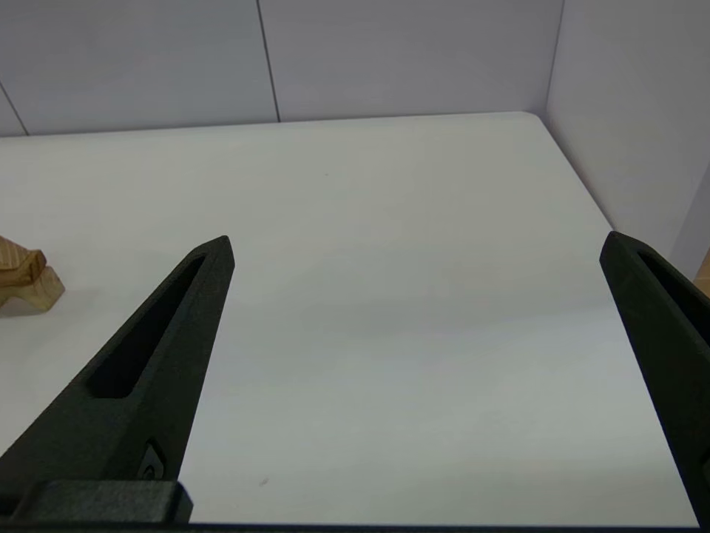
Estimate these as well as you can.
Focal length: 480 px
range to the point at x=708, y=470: 3.1 inches
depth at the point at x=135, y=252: 18.9 inches
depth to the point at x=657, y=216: 15.1 inches
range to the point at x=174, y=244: 19.1 inches
